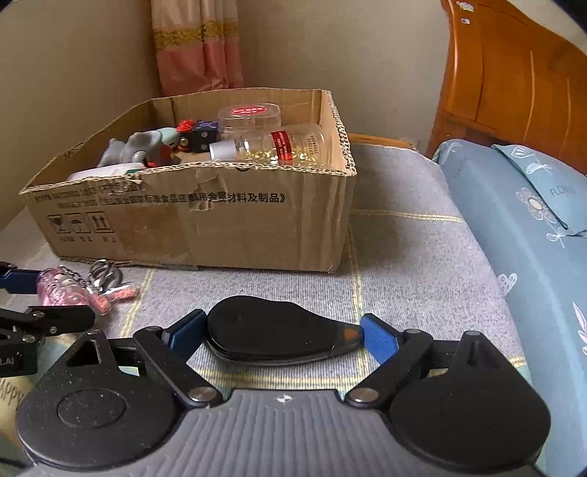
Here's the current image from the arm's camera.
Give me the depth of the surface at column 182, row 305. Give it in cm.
16.6
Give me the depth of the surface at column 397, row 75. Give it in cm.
78.3
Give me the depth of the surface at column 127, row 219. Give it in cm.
15.3
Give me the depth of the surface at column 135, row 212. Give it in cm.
14.9
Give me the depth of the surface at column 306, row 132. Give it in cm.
20.5
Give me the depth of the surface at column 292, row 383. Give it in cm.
12.8
